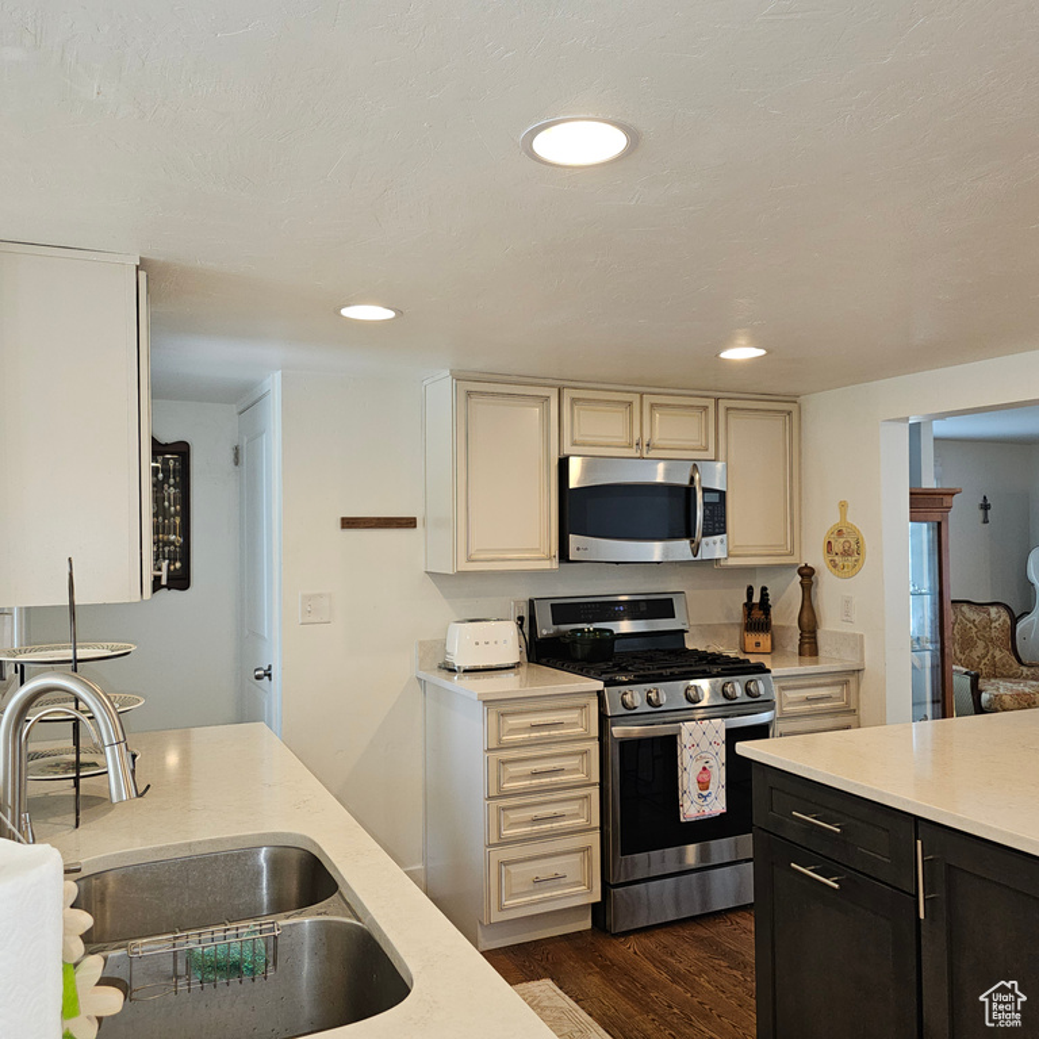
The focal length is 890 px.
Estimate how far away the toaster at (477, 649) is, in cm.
356.1
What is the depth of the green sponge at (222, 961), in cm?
141.0
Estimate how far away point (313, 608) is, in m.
3.54
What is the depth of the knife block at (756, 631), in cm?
414.5
